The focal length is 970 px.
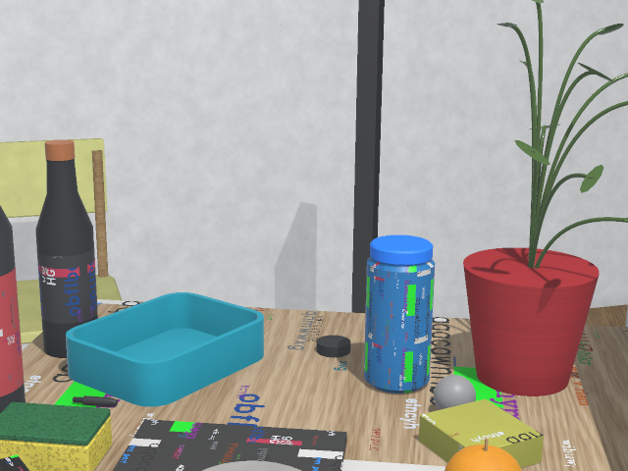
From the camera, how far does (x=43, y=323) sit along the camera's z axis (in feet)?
3.450

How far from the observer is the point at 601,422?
0.915m

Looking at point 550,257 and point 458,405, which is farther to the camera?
point 550,257

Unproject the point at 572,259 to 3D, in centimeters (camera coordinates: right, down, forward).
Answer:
(26.8, 2.5, 100.6)

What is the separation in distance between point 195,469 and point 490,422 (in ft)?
0.851

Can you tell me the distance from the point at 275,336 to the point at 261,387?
141 millimetres

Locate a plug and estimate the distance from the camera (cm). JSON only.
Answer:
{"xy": [95, 400], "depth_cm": 93.3}

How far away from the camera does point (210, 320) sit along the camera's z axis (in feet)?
3.636

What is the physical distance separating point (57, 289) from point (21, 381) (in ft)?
0.531

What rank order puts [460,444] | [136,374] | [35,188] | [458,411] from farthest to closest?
[35,188]
[136,374]
[458,411]
[460,444]

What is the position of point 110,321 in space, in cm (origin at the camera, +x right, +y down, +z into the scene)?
(-22.0, 9.3, 104.7)

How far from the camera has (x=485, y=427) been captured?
0.844m

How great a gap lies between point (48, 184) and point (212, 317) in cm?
23.6

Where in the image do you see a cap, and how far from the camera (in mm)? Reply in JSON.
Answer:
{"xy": [333, 345], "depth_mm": 1061}

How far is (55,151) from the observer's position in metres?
1.003

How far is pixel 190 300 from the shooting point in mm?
1120

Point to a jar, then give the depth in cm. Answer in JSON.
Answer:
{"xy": [398, 313], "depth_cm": 94.3}

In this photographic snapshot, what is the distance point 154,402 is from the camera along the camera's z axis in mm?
936

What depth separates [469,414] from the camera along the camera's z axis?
0.868 m

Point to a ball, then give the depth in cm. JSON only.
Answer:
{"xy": [453, 392], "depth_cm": 90.3}

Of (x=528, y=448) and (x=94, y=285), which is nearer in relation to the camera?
(x=528, y=448)
